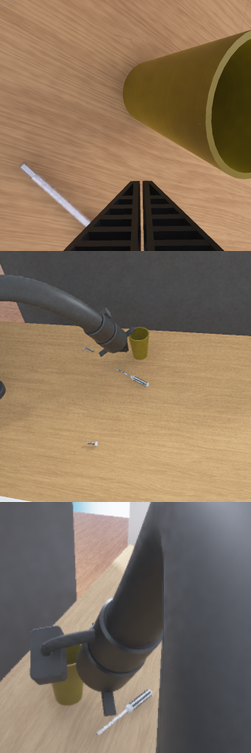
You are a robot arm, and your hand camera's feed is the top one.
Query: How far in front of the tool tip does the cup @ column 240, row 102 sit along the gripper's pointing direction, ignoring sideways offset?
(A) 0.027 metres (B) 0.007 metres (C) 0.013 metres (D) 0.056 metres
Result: D
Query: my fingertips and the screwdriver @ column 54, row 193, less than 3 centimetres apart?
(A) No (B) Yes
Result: A
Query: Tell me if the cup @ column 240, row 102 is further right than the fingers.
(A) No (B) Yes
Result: B
